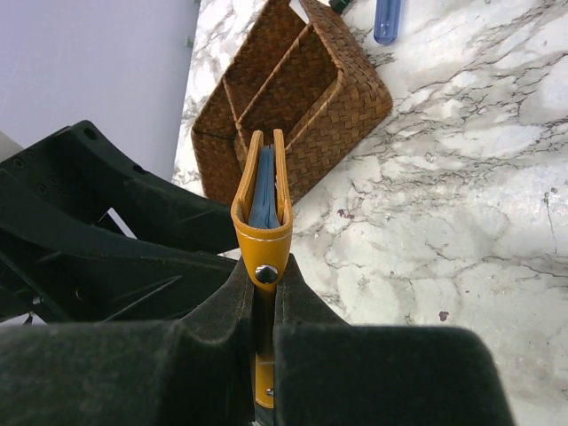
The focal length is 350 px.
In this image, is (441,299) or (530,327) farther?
(441,299)

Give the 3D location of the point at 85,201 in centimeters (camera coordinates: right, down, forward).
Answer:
(-11.3, -0.8, 19.4)

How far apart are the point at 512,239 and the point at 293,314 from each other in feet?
0.814

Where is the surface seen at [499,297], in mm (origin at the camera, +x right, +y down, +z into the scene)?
(164, 63, 266)

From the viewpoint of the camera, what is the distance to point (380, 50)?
375mm

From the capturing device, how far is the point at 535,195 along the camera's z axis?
0.833 feet

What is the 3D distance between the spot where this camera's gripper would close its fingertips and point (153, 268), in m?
0.055

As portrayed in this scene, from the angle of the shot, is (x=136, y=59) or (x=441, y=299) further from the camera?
(x=136, y=59)

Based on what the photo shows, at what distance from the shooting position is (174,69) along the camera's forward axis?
2.656 ft

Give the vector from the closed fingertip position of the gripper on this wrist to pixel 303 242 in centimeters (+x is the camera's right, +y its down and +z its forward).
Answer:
(2.6, 1.5, 29.1)

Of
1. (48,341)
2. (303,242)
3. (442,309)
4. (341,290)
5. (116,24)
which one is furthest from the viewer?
(116,24)

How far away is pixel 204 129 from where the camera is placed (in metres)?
0.547

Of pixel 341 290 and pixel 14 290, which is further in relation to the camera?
pixel 341 290

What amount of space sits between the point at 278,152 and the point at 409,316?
251mm

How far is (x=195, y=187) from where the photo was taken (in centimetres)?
68.9

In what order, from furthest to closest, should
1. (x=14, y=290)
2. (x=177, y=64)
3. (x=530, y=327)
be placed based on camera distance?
(x=177, y=64) → (x=530, y=327) → (x=14, y=290)

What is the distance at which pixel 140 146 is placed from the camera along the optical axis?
790 mm

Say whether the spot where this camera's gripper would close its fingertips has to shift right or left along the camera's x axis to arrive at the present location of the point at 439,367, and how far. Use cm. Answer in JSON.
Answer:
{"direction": "right", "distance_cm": 2.0}

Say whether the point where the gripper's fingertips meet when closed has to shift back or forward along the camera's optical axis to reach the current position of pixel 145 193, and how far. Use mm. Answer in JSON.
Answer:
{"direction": "forward", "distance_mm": 51}

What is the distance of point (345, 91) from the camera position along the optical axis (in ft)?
1.030

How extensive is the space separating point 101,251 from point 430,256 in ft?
0.871

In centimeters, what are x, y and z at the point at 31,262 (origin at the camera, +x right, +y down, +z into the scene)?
(-10.7, 1.9, 14.3)

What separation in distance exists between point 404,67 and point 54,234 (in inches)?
13.29

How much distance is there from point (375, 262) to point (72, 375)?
0.344 metres

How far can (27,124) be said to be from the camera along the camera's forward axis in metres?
0.660

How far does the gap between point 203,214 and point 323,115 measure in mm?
178

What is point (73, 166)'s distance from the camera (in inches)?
7.60
